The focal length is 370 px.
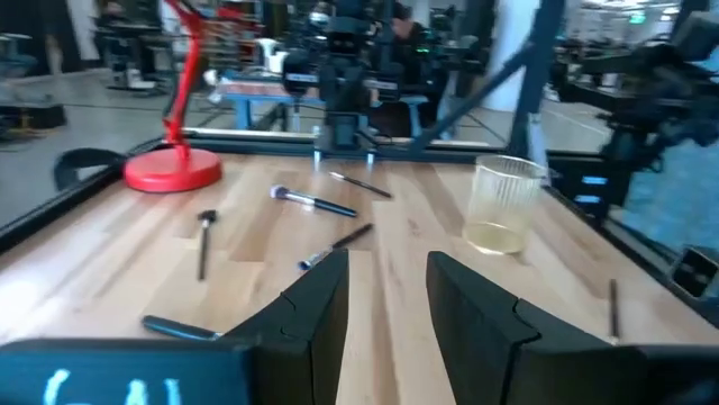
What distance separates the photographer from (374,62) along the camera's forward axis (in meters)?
0.566

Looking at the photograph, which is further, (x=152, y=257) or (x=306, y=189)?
(x=306, y=189)

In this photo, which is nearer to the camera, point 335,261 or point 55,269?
point 335,261

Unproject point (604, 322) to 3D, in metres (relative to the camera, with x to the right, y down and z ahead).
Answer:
(0.233, 0.112, 0.346)

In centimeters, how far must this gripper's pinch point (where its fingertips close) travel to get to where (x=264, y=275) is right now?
30.1

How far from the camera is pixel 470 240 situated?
468 mm

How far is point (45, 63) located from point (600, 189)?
526.0 cm

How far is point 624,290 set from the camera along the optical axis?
0.392 metres

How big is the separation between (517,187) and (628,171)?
0.553m

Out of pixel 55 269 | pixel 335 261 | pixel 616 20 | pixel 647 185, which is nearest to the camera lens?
pixel 335 261

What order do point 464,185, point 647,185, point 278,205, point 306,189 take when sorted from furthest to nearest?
point 647,185, point 464,185, point 306,189, point 278,205

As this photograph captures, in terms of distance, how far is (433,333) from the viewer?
322 millimetres

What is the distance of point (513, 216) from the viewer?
1.419 ft

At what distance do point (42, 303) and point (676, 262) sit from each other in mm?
634

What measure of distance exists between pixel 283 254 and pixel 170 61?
16.170 ft

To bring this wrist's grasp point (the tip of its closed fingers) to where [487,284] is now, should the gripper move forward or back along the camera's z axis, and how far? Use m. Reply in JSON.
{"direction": "back", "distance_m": 0.027}

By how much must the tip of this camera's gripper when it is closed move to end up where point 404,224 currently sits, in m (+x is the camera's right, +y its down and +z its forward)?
(0.049, 0.006, 0.395)

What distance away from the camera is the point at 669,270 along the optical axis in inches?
16.46

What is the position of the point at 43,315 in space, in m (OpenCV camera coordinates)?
(-0.276, 0.095, 0.312)

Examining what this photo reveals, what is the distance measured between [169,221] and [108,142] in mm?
3653

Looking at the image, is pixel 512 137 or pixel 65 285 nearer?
pixel 65 285

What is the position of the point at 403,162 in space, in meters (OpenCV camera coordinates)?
(0.086, -0.089, 0.748)

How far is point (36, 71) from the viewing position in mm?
3837

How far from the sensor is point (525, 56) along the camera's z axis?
671 mm

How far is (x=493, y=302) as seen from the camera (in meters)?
0.073

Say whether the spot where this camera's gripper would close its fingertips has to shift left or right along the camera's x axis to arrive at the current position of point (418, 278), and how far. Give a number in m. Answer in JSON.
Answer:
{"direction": "right", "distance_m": 0.051}

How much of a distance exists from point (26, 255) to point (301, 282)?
463mm
